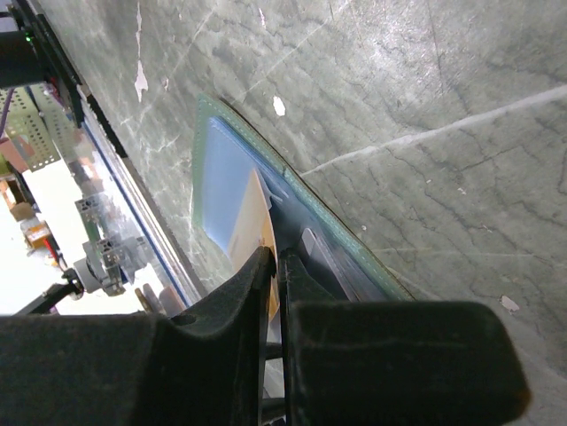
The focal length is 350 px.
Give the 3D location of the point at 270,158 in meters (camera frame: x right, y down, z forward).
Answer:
(-0.008, -0.022, 0.146)

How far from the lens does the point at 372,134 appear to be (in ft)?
0.340

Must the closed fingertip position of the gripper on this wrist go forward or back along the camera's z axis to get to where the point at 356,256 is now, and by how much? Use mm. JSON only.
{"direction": "back", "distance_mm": 23}

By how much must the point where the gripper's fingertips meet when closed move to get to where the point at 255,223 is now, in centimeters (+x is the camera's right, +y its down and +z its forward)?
(-1.3, -1.1, 1.6)

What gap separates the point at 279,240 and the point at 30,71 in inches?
18.33

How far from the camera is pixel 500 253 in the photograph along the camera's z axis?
0.286 feet

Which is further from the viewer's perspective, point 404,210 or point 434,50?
point 404,210

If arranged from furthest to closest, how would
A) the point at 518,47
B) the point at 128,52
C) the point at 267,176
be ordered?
the point at 128,52 > the point at 267,176 > the point at 518,47

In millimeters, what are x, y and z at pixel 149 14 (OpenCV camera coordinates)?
(-76, -106, 186)

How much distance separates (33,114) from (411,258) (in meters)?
1.027

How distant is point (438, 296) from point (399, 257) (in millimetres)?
17

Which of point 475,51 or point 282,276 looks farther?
point 282,276

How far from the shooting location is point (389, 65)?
3.56 inches

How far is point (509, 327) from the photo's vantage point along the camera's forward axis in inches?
3.66

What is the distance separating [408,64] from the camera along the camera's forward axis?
0.283 feet

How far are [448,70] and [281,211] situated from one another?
8.7 cm

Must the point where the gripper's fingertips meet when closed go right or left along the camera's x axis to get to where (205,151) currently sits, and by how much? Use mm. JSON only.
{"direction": "left", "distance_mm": 41}

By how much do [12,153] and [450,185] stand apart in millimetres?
1143

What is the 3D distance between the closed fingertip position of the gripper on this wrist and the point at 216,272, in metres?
0.136

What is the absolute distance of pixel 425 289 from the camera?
0.365 ft

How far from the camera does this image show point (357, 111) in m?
0.104

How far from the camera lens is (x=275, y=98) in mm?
132

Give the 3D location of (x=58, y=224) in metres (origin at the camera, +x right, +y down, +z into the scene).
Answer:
(-1.584, 0.093, 2.353)

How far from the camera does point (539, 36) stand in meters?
0.065

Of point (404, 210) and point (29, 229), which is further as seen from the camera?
point (29, 229)

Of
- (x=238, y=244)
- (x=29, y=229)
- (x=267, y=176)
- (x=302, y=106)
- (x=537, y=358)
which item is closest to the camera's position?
(x=537, y=358)

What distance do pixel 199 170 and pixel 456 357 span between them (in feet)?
0.591
